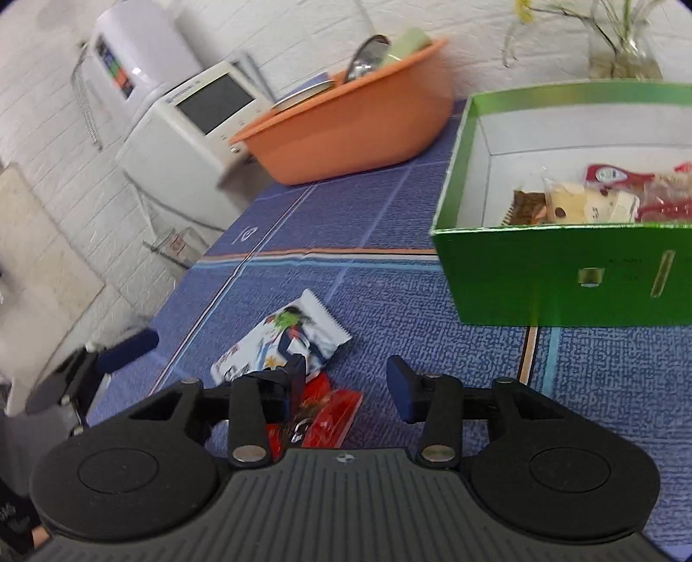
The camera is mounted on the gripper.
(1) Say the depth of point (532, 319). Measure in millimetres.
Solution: 150
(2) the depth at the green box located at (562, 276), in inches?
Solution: 4.7
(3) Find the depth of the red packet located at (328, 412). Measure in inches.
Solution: 5.9
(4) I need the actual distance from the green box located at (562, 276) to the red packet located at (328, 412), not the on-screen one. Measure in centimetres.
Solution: 12.8
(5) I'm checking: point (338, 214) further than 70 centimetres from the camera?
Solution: No
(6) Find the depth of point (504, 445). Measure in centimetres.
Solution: 5.5
